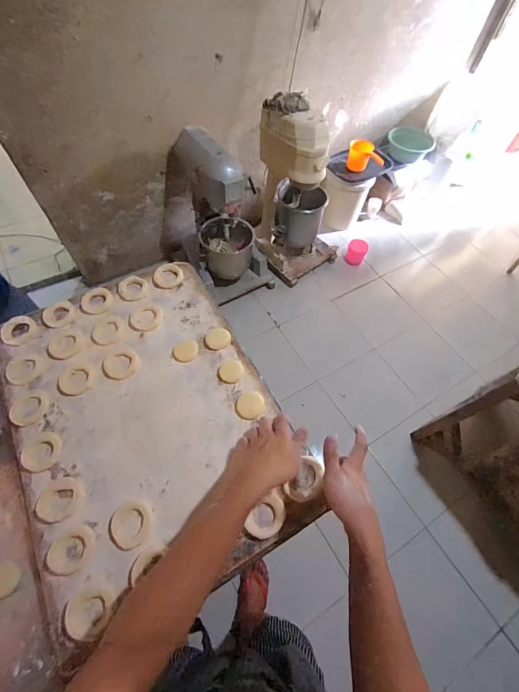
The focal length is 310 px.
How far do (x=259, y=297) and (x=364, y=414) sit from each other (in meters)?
0.869

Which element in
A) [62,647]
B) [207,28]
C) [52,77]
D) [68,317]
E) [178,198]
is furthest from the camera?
[178,198]

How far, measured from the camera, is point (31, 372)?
0.576m

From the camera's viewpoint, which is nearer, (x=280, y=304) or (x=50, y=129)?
(x=50, y=129)

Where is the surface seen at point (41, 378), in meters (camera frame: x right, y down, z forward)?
(-0.403, 0.063, 0.573)

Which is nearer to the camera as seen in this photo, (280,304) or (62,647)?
(62,647)

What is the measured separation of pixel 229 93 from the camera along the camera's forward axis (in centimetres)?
152.3

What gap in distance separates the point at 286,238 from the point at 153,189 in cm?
74.6

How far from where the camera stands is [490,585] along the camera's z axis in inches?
45.88

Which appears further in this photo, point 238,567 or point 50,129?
point 50,129

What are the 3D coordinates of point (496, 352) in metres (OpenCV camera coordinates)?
(1.275, 0.042, 1.658)

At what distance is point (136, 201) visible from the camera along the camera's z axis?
1645mm

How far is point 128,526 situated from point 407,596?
1498mm

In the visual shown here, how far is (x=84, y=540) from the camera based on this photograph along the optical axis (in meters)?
0.440

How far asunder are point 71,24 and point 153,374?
137.6cm

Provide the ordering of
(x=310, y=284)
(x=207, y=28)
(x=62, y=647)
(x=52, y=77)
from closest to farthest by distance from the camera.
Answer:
(x=62, y=647)
(x=52, y=77)
(x=207, y=28)
(x=310, y=284)

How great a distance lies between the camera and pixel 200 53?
1381 mm

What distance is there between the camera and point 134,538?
0.444m

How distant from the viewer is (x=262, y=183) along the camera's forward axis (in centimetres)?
192.3

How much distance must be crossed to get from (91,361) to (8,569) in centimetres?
33.5

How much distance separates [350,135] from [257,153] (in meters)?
0.666

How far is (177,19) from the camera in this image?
1278mm

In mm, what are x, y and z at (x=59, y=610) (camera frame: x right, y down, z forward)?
(-271, 360, 401)
